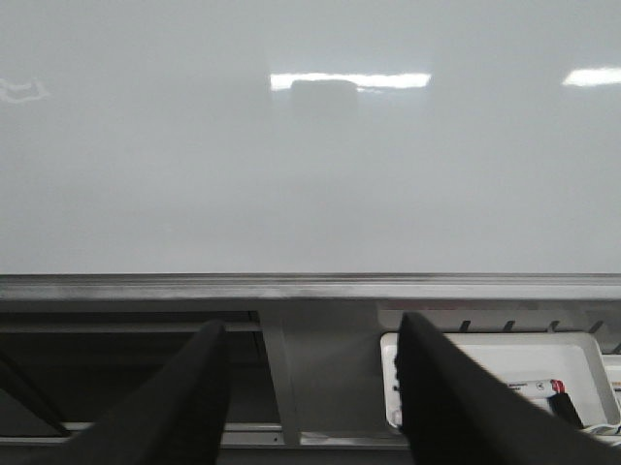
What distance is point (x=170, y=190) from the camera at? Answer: 31.6 cm
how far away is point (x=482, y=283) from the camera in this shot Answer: 32.5 cm
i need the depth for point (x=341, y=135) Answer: 30.0 cm
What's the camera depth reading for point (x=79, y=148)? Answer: 31.0 cm
